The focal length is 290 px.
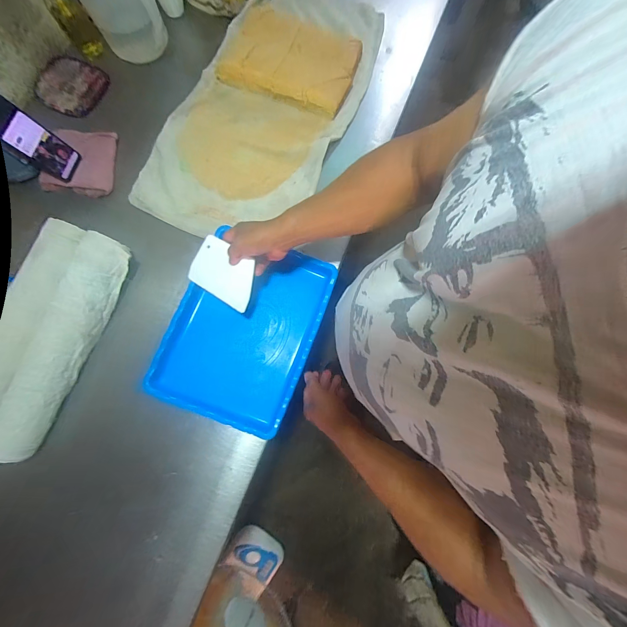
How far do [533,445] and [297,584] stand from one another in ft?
5.37

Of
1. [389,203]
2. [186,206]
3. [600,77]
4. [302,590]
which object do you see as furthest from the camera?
[302,590]

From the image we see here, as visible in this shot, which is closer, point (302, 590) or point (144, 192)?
point (144, 192)

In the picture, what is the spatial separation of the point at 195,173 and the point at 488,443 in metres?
0.76

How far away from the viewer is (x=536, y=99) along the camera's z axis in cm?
18.3

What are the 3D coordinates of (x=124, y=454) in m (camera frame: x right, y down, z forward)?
(-0.370, 0.275, 0.560)

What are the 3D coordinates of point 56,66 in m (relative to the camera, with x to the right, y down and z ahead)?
(-0.676, -0.651, 0.753)

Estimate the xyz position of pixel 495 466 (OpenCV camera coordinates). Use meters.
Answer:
(0.120, 0.101, 0.189)

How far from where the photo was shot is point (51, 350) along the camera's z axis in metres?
0.53

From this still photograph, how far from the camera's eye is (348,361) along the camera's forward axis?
414mm

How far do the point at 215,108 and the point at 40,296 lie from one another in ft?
1.95

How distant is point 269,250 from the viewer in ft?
1.64

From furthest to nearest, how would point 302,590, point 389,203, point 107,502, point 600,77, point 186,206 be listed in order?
point 302,590 > point 186,206 > point 107,502 > point 389,203 > point 600,77

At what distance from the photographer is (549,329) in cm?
16.8

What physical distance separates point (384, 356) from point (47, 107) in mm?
1020

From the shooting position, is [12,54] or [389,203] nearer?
[389,203]

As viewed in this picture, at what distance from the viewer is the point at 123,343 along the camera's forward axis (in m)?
0.62

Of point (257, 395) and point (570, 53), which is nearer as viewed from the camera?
point (570, 53)

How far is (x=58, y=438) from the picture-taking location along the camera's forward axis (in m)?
0.55

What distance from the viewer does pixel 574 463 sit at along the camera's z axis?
0.15m

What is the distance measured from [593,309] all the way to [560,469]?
0.09 m

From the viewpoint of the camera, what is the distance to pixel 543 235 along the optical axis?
17.0 centimetres

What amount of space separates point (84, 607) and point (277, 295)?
2.688 ft
